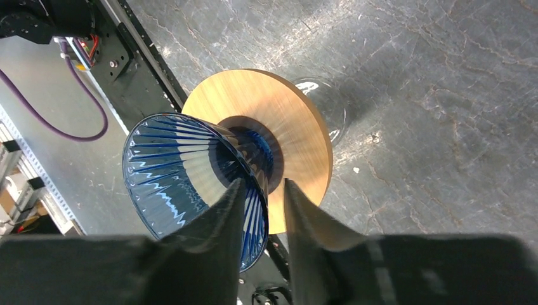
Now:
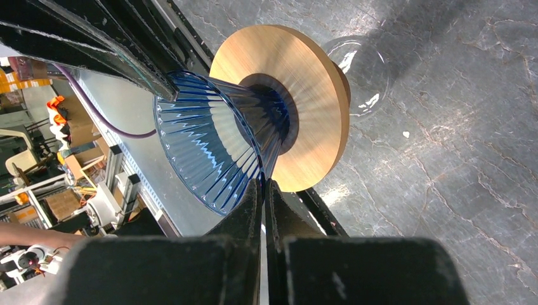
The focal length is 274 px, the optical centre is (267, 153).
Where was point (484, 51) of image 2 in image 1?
[426, 111]
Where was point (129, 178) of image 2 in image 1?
[29, 182]
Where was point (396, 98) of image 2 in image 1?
[351, 137]
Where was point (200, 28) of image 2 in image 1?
[152, 30]
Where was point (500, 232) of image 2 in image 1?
hidden
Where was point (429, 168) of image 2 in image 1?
[372, 201]
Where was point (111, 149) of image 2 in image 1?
[4, 145]
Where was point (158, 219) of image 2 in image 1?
[65, 231]
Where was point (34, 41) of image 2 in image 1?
moved
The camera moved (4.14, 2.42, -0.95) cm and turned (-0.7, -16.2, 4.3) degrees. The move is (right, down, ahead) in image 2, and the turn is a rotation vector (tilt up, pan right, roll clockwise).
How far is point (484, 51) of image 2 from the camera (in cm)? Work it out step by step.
In image 1: (426, 111)
Lens distortion: small
Corrected for the turn = (426, 111) rotated by (0.7, 16.2, -4.3) degrees = (549, 78)
Shift in x = 549 - 484 = 65 px
Pixels from centre = 549 - 267 = 282 px
Depth = (focal length × move right - pixels from centre × move ahead) / shift = (274 × 4.14 - 282 × (-0.95)) / 65 = (1134.36 - (-267.9)) / 65 = 1402.26 / 65 = 21.6 cm
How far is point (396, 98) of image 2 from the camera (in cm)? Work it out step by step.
In image 1: (351, 137)
Lens distortion: small
Corrected for the turn = (351, 137) rotated by (0.7, 16.2, -4.3) degrees = (445, 121)
Shift in x = 445 - 396 = 49 px
Pixels from centre = 445 - 267 = 178 px
Depth = (focal length × move right - pixels from centre × move ahead) / shift = (274 × 4.14 - 178 × (-0.95)) / 49 = (1134.36 - (-169.1)) / 49 = 1303.46 / 49 = 26.6 cm
